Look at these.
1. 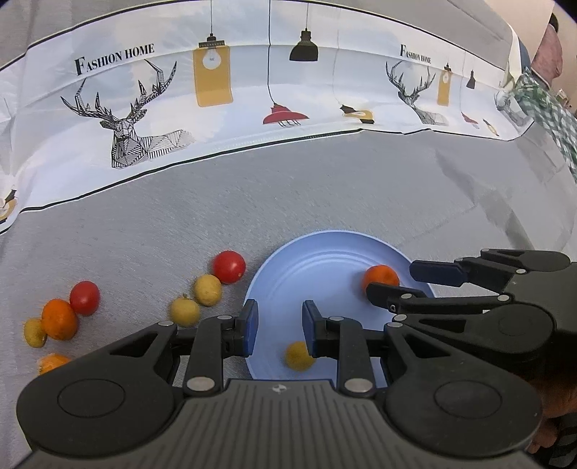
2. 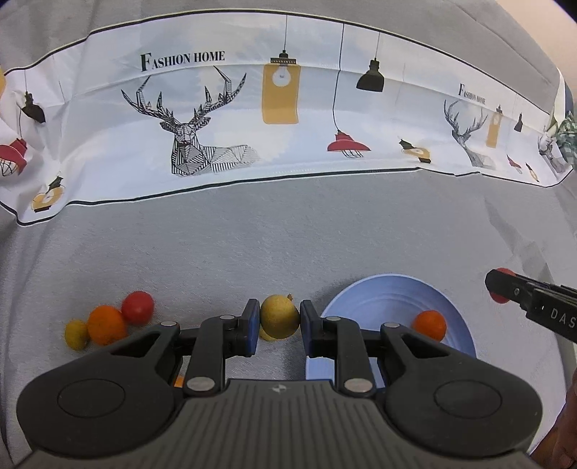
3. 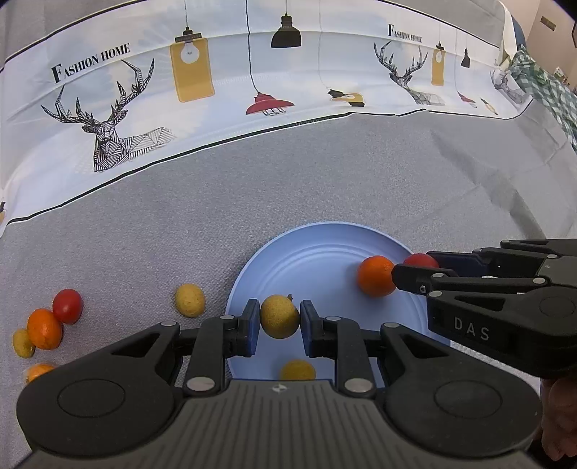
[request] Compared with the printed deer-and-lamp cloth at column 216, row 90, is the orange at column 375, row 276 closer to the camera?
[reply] Yes.
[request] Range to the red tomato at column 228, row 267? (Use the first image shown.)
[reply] 24 centimeters.
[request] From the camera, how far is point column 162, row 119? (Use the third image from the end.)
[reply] 35 centimeters.
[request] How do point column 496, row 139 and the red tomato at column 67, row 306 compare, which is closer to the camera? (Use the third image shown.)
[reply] The red tomato at column 67, row 306.
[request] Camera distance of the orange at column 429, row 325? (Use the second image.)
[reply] 23 centimeters.
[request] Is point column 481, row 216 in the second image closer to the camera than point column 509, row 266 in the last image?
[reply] No.
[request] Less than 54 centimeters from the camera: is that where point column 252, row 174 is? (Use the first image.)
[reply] Yes.
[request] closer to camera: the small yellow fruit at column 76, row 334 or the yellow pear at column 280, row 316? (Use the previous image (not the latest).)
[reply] The yellow pear.
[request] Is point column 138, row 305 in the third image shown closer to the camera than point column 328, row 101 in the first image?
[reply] Yes.
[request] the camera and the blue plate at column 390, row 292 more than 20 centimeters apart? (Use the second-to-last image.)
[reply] Yes.
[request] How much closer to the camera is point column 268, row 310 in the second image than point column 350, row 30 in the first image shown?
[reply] 24 centimeters.
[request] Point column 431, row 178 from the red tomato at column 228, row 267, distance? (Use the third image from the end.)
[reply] 35 centimeters.
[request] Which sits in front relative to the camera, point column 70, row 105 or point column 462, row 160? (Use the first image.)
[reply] Point column 70, row 105.
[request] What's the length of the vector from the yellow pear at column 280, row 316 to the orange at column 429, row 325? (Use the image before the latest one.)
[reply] 18 centimeters.
